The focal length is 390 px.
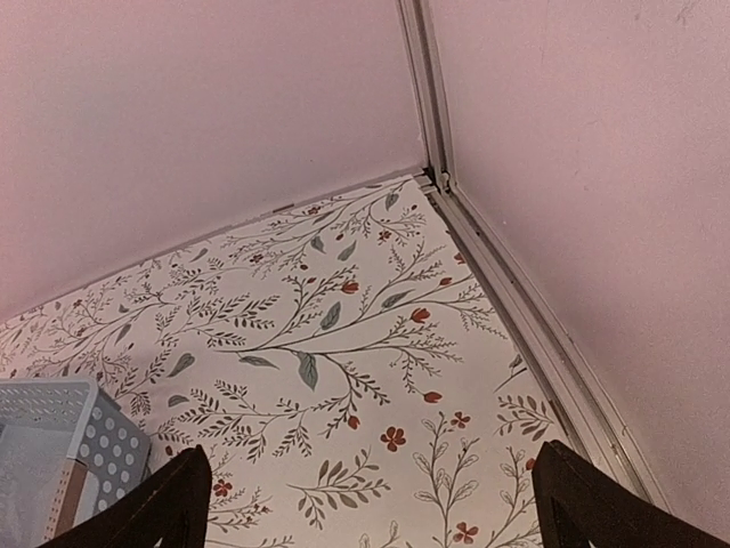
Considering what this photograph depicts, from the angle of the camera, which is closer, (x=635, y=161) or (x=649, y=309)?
(x=635, y=161)

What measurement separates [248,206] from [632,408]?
1.570ft

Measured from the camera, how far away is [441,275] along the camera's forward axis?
0.337 m

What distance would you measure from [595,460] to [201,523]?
22.8cm

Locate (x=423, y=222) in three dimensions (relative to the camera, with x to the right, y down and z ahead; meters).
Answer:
(0.059, -0.051, 0.398)

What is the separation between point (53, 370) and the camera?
35.9 cm

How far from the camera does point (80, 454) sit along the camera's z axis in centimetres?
18.0

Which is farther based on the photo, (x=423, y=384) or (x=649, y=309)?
(x=423, y=384)

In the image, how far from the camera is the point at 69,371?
35.3 cm

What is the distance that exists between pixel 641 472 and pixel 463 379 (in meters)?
0.148

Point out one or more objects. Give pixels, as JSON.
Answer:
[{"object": "pale blue perforated basket", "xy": [69, 445]}]

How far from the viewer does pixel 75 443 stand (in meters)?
0.181

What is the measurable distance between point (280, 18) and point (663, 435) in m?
0.510

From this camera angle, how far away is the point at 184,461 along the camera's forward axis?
0.082 meters

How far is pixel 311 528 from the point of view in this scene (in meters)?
0.205

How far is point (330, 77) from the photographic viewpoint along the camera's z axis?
1.365ft

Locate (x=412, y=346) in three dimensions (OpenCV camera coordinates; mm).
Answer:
(35, 57, 291)

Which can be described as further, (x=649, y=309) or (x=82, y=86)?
(x=82, y=86)
